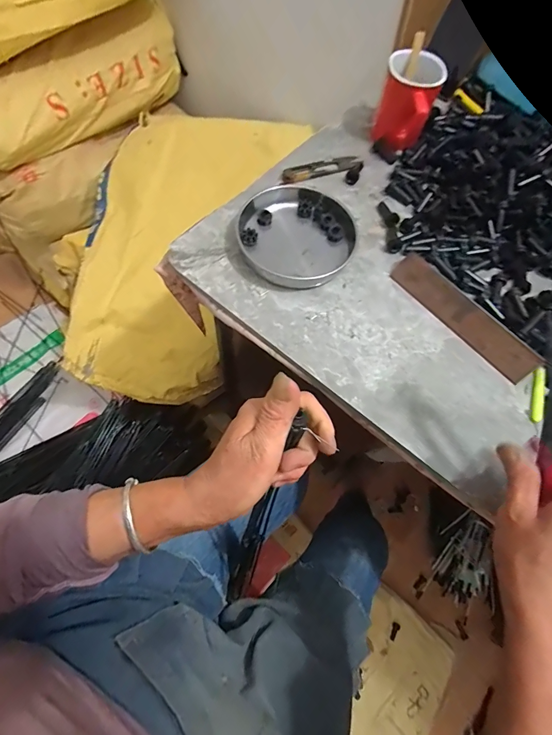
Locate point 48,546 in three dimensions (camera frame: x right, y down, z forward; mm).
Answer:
(-160, 126, 259)

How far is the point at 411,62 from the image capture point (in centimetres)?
50.4

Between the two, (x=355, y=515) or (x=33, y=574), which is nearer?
(x=33, y=574)

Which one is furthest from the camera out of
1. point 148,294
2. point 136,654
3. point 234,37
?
point 234,37

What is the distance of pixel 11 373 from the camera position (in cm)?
121.8

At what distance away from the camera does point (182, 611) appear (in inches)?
16.31

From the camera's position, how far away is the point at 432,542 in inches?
41.95

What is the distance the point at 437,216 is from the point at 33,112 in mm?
883

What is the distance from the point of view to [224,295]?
0.421m

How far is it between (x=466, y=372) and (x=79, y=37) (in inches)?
41.16

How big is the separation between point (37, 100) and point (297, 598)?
1.101m

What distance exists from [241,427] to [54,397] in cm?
114.3

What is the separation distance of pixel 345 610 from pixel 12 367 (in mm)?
1264

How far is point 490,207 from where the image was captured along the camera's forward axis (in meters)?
0.476

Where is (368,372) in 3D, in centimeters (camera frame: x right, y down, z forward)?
(9.8, 0.6, 39.2)

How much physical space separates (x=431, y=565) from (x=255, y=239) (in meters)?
1.044

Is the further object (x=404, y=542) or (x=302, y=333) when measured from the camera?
(x=404, y=542)

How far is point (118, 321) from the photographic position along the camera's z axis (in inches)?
35.43

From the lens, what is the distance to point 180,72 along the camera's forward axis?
106.6 cm

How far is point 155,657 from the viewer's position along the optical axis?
32.6 centimetres

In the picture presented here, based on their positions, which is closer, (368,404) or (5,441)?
(368,404)

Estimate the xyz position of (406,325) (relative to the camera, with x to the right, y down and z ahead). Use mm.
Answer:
(149, -48, 421)

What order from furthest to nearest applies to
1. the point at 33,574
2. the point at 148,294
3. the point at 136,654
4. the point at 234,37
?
the point at 234,37 → the point at 148,294 → the point at 136,654 → the point at 33,574
